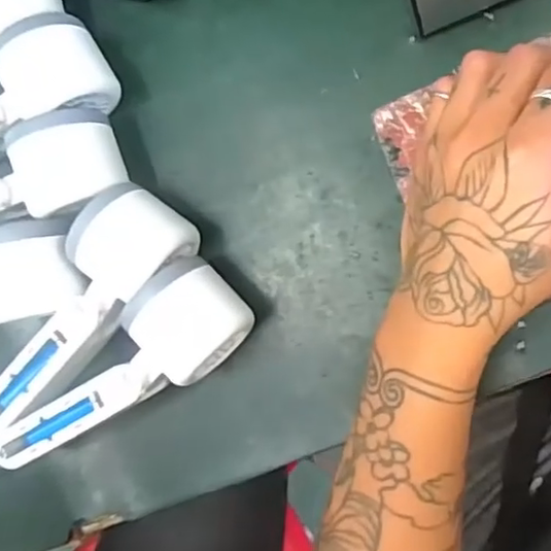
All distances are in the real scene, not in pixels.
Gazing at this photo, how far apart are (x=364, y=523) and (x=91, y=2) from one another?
36.2cm

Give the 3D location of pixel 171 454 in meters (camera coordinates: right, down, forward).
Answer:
(-0.062, 0.111, 0.425)

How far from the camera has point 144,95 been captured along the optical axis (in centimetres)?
41.6

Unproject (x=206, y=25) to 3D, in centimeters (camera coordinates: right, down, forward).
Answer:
(-4.4, -16.3, 40.6)

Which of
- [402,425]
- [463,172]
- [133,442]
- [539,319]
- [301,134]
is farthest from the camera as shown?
[133,442]

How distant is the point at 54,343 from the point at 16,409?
0.161 feet

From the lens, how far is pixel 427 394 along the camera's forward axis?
0.955ft

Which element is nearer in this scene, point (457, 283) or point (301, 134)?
point (457, 283)

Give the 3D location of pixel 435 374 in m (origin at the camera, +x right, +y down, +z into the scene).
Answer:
(0.075, 0.045, 0.287)

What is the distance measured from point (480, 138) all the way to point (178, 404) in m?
0.26

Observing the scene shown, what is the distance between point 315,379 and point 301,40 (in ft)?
0.70

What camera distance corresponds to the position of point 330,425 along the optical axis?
39.5cm

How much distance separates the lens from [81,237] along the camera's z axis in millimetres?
376

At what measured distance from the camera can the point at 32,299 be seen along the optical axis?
1.310ft

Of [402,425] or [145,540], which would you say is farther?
[145,540]

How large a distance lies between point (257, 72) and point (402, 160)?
120mm

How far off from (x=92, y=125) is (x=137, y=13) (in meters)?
0.09

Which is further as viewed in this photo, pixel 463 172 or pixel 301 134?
pixel 301 134

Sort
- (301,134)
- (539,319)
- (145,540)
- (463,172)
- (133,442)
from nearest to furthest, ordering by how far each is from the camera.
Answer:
1. (463,172)
2. (539,319)
3. (301,134)
4. (133,442)
5. (145,540)

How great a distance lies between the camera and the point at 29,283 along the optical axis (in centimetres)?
39.6

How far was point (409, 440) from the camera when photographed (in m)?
0.30

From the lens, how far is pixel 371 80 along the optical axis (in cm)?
37.4

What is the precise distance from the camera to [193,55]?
1.340 ft
